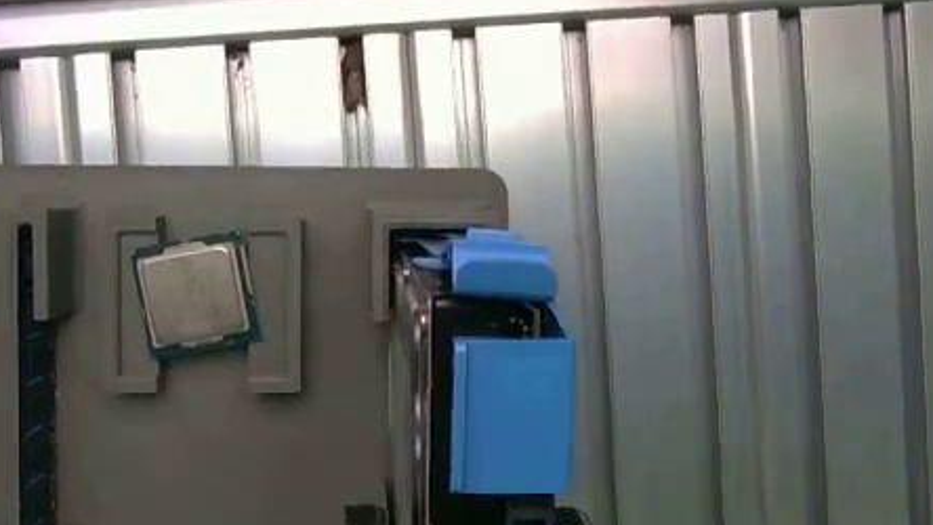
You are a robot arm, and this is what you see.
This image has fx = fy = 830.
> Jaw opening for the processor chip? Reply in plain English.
Maybe 35 millimetres.
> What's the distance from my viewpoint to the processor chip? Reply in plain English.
About 272 millimetres.
